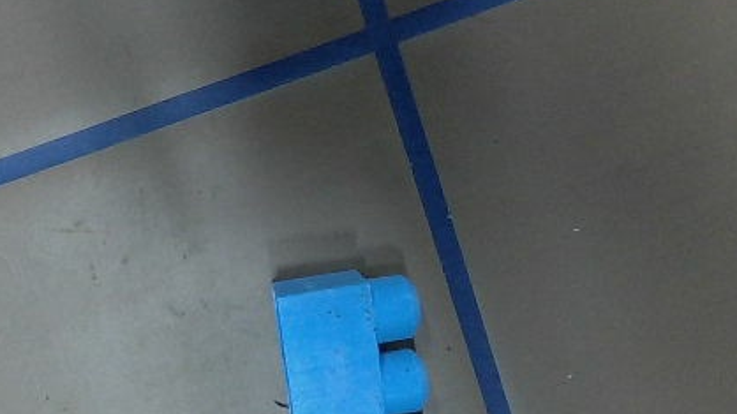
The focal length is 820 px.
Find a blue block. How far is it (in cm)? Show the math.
Position in the image: (348, 386)
Endpoints: (290, 399), (428, 380)
Apparent size = √((428 - 290)² + (399 - 380)²) = 139 px
True size ≈ 5.6 cm
Depth = focal length × true size / apparent size = 820 × 5.6 / 139 = 33.0 cm
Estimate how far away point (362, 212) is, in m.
0.342
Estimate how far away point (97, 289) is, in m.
0.341
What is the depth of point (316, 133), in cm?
33.5
